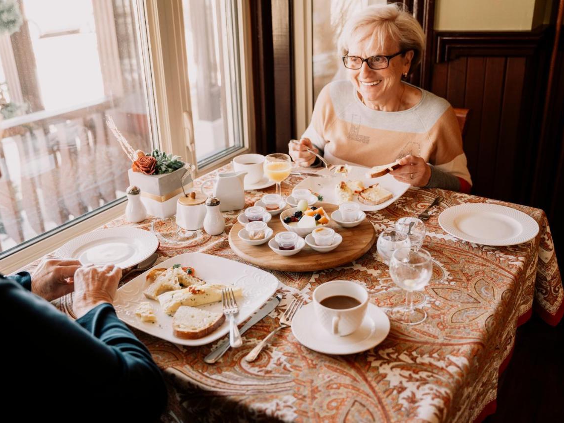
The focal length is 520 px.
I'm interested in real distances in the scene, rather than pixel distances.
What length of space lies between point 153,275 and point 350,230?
1.97 feet

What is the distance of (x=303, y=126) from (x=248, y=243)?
1669 mm

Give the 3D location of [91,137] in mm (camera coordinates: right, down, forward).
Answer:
(-785, -304, 2123)

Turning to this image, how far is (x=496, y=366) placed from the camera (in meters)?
1.37

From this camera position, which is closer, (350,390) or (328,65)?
(350,390)

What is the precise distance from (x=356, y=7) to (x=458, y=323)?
81.3 inches

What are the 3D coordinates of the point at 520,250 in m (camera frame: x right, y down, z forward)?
(0.68, 0.11, 1.48)

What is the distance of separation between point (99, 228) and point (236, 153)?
1.32 meters

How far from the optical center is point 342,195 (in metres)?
1.82

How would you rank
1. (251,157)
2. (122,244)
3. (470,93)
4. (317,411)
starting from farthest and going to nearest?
(470,93) > (251,157) > (122,244) > (317,411)

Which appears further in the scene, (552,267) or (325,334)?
(552,267)

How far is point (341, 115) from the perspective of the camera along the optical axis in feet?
7.48

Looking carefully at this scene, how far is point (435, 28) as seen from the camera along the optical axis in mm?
2516

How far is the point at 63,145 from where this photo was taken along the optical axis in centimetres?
201

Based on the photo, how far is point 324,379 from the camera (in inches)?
40.2

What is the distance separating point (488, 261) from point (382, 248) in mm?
294

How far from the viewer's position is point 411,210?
1766 mm

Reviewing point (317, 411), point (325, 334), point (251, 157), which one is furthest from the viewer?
point (251, 157)

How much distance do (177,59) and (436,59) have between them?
1.27 metres

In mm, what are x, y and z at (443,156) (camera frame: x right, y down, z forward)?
(656, -224, 2095)

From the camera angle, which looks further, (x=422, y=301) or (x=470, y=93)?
(x=470, y=93)

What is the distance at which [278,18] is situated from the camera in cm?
280

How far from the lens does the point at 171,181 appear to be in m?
1.78
